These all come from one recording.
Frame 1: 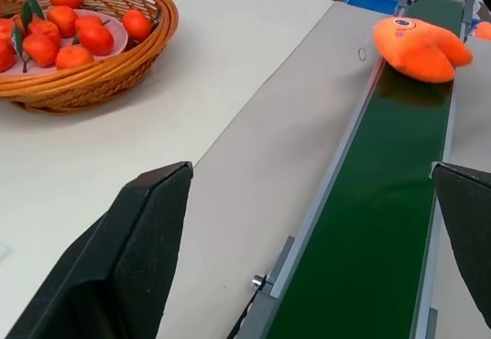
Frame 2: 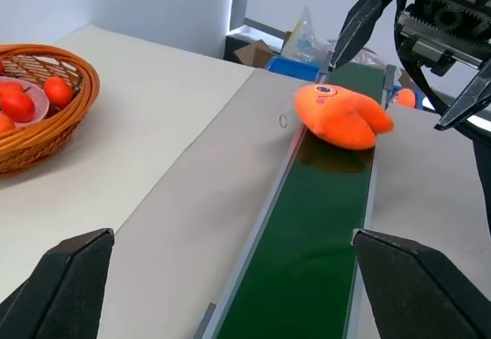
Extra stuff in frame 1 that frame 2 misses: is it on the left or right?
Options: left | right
left
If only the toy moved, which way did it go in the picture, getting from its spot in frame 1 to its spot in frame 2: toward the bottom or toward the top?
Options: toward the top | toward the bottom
toward the bottom
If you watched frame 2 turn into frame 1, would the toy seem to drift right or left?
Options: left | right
right
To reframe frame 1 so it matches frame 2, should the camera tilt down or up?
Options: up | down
up
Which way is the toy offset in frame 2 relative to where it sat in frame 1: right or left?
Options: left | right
left
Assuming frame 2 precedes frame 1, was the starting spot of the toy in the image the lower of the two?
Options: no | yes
yes
